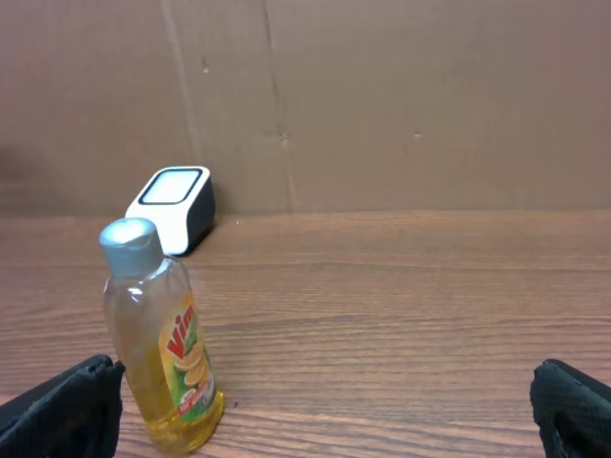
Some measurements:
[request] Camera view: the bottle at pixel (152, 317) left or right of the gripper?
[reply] left
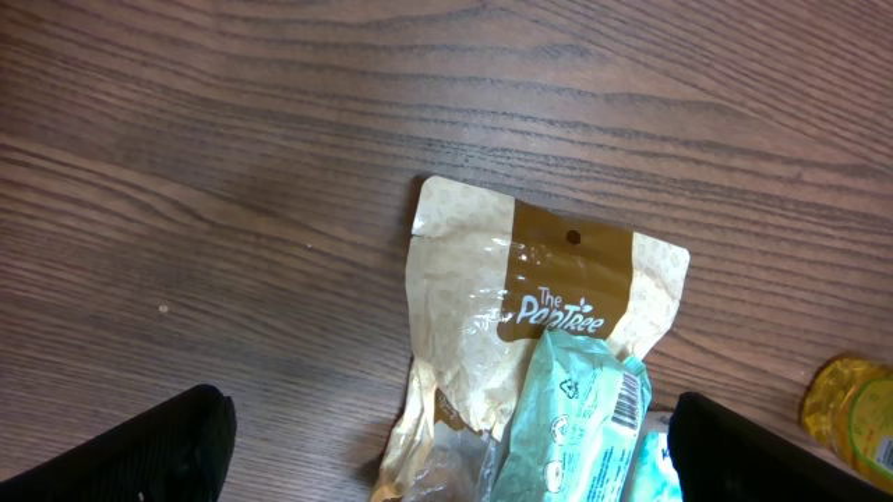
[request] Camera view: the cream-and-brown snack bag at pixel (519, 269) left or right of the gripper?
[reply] right
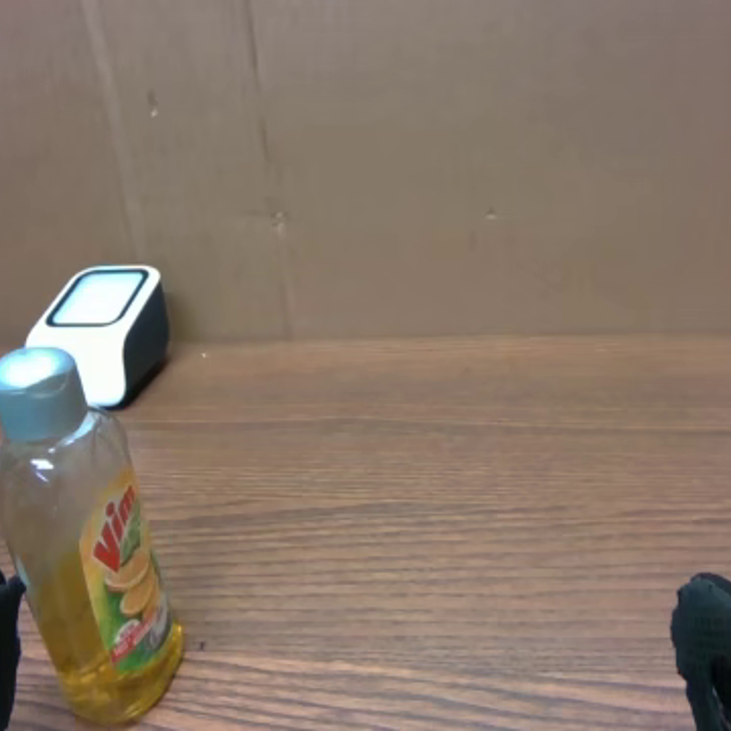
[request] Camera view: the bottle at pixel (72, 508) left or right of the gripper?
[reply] left
